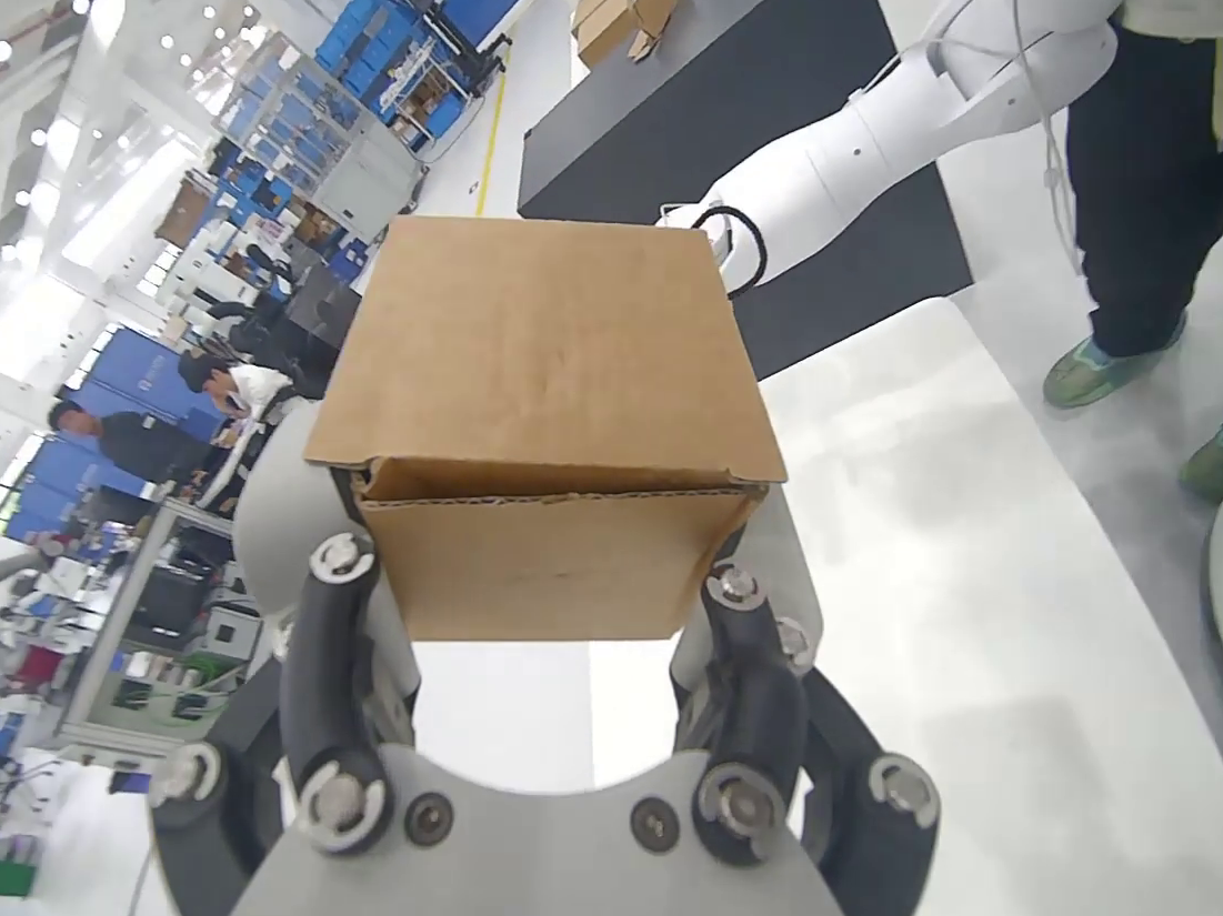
**Question:** Which lies at the greater depth: the carton or the dark counter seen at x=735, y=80?
**Answer:** The dark counter

**Question:** Do you know how wide the carton is, in m?
**Answer:** About 0.085 metres

